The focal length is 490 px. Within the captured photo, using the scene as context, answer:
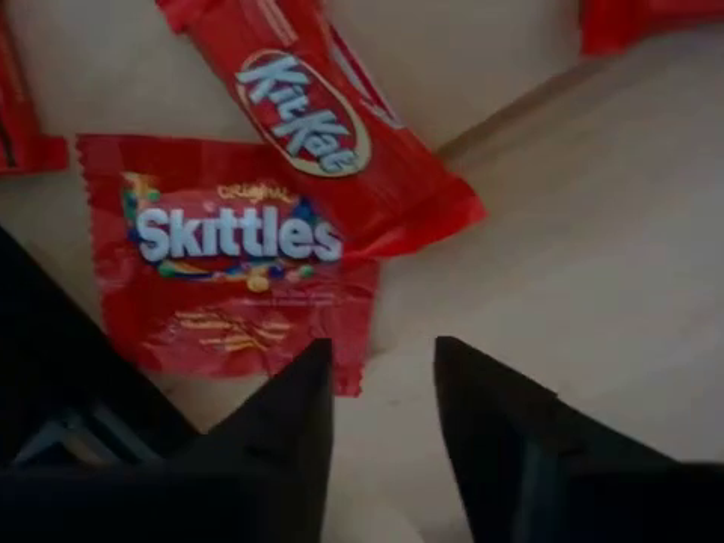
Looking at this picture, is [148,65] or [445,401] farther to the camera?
[148,65]

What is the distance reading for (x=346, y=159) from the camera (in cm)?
11.7

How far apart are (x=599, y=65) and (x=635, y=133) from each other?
0.064ft

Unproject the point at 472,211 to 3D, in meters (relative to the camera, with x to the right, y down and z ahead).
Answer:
(0.027, -0.014, 0.120)

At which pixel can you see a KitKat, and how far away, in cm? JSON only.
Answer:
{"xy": [322, 122], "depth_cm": 11.5}

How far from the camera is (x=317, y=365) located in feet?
0.29

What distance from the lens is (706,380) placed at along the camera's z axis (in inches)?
6.05

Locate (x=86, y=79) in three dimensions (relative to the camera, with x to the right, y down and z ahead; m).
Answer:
(-0.072, -0.051, 0.124)

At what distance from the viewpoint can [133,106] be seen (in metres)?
0.13

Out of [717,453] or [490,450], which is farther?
[717,453]

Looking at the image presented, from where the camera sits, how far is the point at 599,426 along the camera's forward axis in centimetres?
6.7

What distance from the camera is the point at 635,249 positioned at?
138 mm

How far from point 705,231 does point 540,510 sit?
109mm

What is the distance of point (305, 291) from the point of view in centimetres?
13.4

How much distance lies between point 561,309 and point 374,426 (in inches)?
2.79

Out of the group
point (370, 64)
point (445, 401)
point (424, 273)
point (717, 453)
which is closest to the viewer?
point (445, 401)

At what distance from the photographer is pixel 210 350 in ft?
0.47

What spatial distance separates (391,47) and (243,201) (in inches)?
2.06
